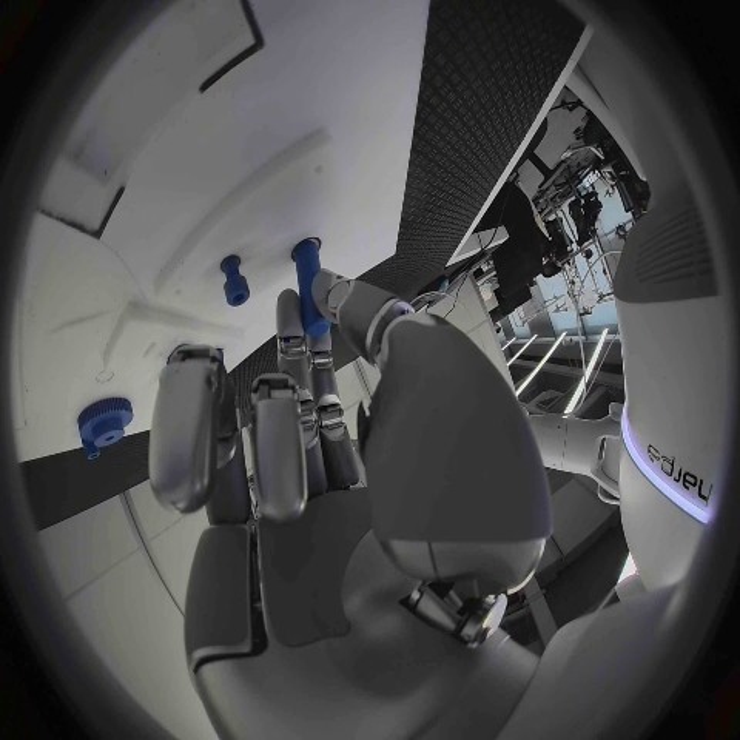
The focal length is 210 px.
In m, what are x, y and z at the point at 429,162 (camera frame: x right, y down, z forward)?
(0.049, -0.126, 0.123)

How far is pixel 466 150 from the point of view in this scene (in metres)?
0.120

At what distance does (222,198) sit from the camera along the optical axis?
66 mm

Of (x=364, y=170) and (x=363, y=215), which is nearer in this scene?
(x=364, y=170)

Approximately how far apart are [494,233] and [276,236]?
0.608 m

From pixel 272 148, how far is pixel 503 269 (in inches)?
48.77

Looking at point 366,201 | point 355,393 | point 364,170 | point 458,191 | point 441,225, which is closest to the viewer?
point 364,170

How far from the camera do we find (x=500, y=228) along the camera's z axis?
0.544 m

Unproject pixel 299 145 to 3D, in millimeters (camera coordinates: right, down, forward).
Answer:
(-28, -79, 68)

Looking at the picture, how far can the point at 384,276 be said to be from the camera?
0.982 feet

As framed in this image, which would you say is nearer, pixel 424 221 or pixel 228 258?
pixel 228 258

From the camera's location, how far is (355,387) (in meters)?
1.428

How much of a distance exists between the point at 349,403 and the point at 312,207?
1.336 metres

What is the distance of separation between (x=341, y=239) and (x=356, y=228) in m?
0.014

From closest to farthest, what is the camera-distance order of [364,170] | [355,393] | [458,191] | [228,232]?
[228,232]
[364,170]
[458,191]
[355,393]

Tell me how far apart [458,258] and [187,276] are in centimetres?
54.5

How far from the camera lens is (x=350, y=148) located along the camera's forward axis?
84 millimetres

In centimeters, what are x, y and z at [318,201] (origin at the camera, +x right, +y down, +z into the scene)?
(-2.7, -7.9, 10.4)

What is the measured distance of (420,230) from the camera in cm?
22.0

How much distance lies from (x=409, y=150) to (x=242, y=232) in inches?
4.19

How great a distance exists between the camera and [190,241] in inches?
2.78

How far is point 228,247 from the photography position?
89mm

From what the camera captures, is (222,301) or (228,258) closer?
(228,258)
